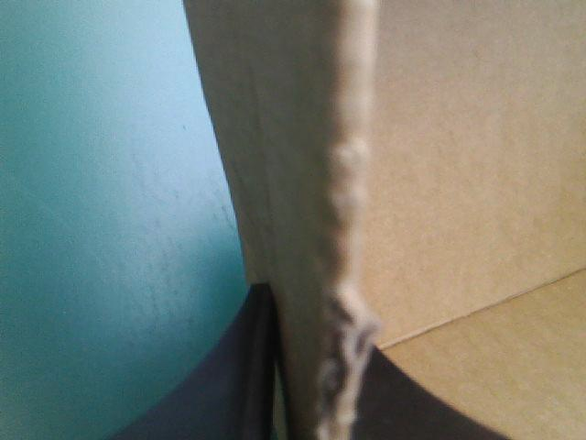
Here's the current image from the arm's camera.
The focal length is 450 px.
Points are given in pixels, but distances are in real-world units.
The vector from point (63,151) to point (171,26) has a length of 0.138 m.
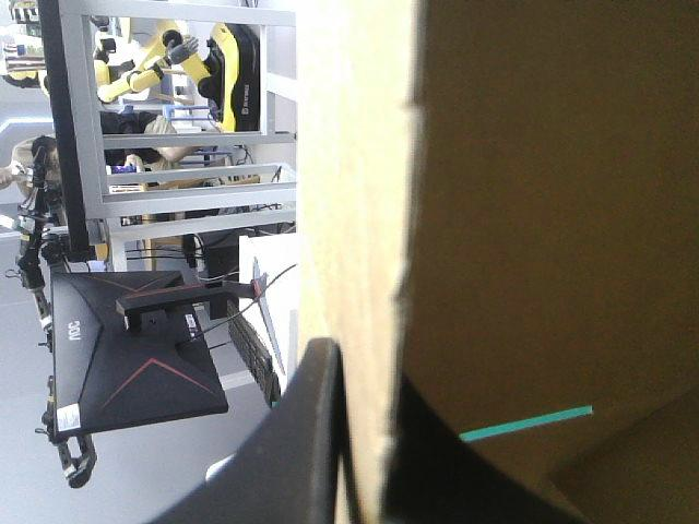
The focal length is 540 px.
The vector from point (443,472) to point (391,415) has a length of 0.016 m.
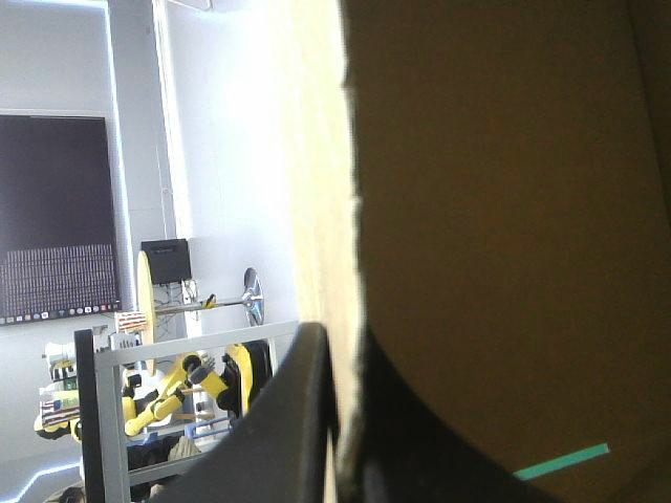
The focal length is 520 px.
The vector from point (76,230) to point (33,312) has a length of 0.680 m.
